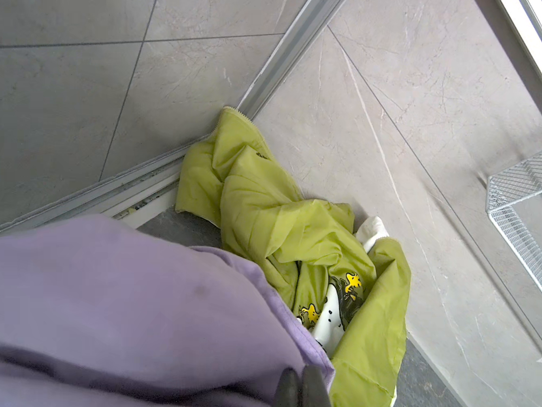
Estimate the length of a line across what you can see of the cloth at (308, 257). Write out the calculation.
Actual size ≈ 48.4 cm
Opposite edges: (216, 126), (396, 380)
Apparent size = √((396 − 216)² + (380 − 126)²) = 311 px
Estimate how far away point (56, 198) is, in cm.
33.0
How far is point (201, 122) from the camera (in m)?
0.46
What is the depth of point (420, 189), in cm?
49.6
